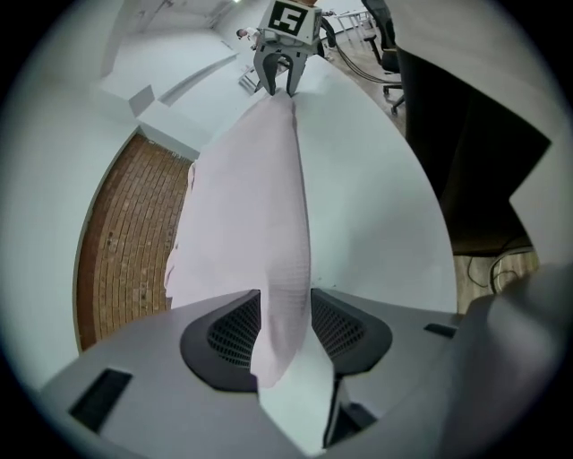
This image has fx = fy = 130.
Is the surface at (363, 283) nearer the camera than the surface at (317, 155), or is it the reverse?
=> Between the surface at (363, 283) and the surface at (317, 155), the lens is nearest to the surface at (363, 283).
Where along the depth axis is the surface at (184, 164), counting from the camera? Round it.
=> The distance from the camera to the surface at (184, 164) is 50 inches.
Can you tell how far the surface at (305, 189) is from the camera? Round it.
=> The range from the camera to the surface at (305, 189) is 5 inches.
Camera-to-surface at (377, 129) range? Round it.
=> Relative to the camera, the surface at (377, 129) sits at a depth of 4 inches.
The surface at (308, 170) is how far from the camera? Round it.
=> Relative to the camera, the surface at (308, 170) sits at a depth of 5 inches.
